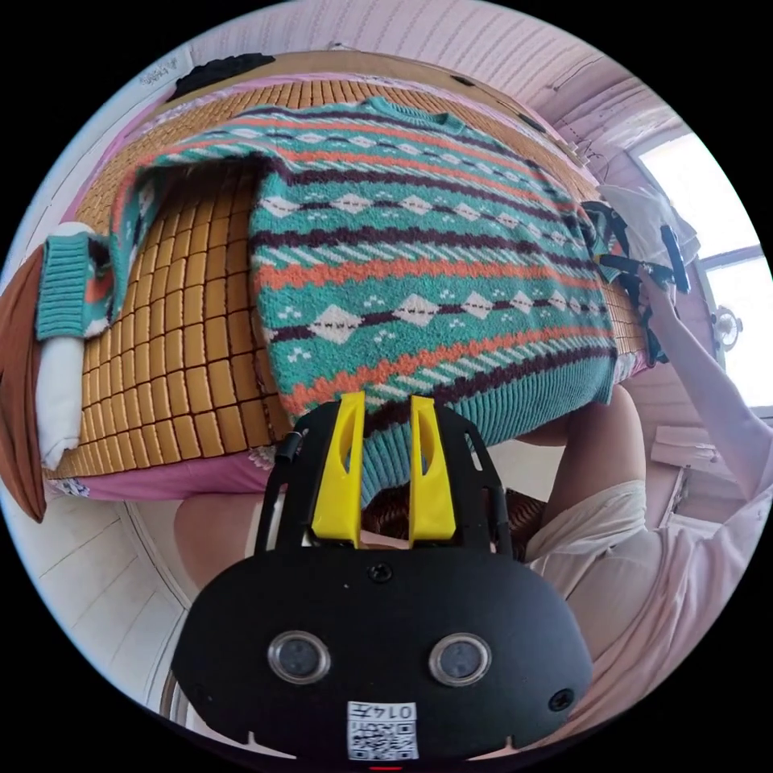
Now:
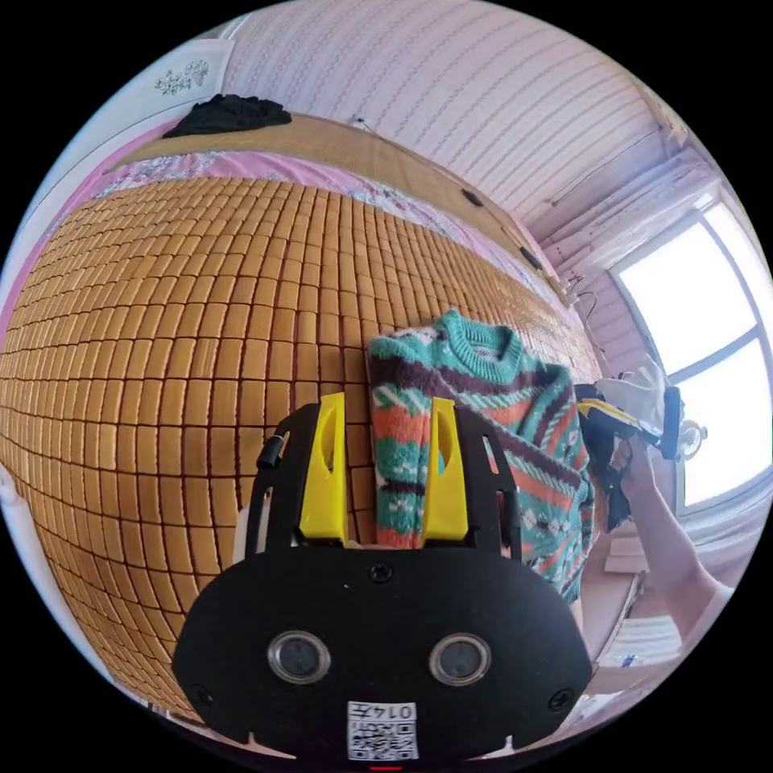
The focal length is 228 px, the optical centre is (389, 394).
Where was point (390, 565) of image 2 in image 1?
on the gripper
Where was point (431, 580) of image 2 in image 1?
on the gripper
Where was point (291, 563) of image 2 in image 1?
on the gripper
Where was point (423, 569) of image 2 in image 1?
on the gripper
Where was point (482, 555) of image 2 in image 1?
on the gripper
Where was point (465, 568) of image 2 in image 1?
on the gripper
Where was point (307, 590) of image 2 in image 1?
on the gripper
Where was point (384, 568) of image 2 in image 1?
on the gripper
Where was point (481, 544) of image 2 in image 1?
on the gripper
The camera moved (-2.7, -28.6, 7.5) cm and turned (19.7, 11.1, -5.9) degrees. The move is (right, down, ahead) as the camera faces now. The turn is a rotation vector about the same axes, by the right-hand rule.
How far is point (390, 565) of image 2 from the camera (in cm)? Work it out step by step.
Match in image 1: it moves with the camera, so can't triangulate
Depth by eye ≈ 4.7 cm
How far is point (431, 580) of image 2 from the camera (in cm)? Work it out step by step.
Match in image 1: it moves with the camera, so can't triangulate
Depth by eye ≈ 4.3 cm
